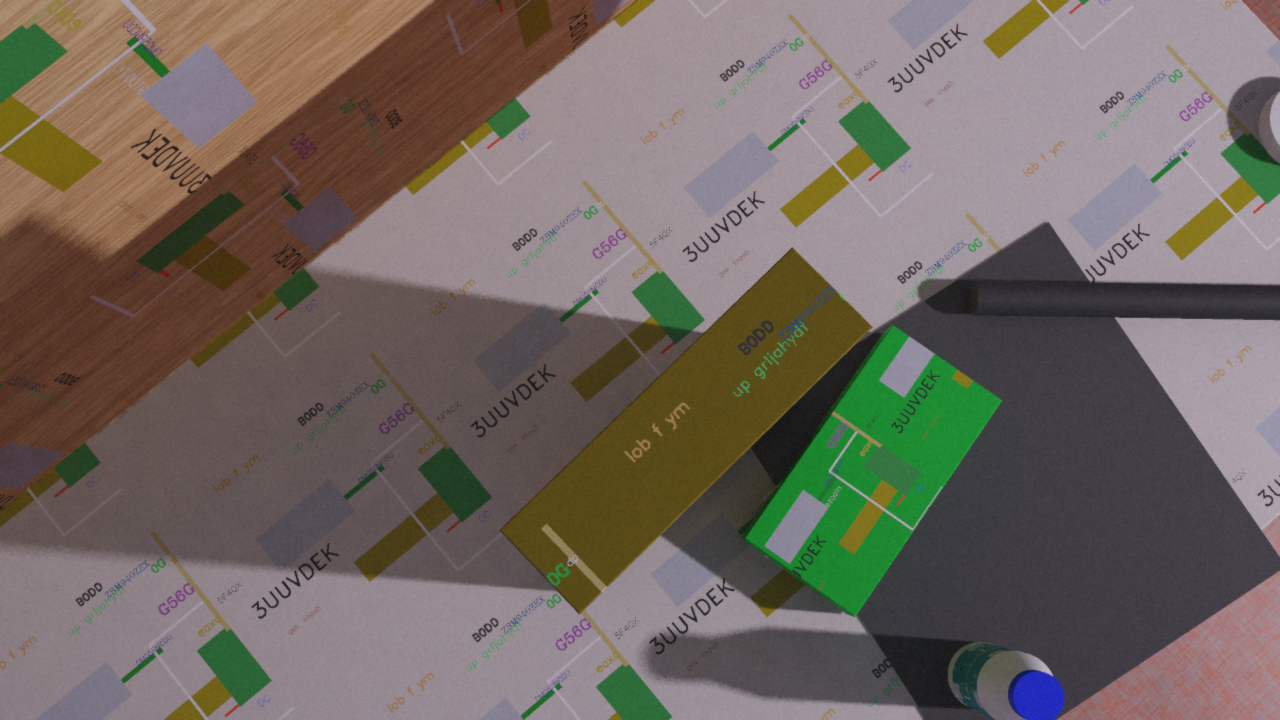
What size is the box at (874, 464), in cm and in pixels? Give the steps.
Actual span ≈ 18.0 cm
Edges: (796, 578), (946, 362)
Apparent span = √((946 - 796)² + (578 - 362)²) = 263 px
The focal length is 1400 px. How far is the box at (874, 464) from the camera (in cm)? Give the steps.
Distance from the camera = focal length × actual span / apparent span = 1400 × 18.0 / 263 = 95.8 cm
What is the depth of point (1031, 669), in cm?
85.2
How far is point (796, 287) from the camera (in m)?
0.696
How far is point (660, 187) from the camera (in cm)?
102.2
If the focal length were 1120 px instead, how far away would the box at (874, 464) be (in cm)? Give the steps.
Distance from the camera = focal length × actual span / apparent span = 1120 × 18.0 / 263 = 76.7 cm
